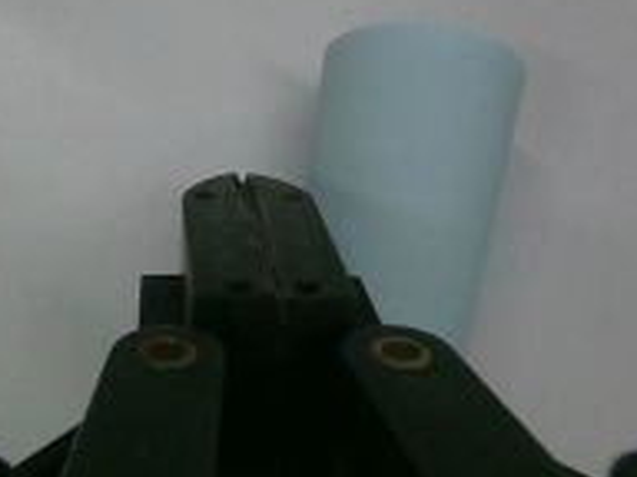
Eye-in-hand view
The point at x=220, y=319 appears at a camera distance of 0.076 m.
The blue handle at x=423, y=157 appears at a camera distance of 0.132 m.
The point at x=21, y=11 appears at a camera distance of 0.130 m.
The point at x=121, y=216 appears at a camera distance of 0.127 m.
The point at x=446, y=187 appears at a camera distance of 0.132 m.
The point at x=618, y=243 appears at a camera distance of 0.135 m.
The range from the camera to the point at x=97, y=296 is 0.124 m.
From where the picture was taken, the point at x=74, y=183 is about 0.127 m away.
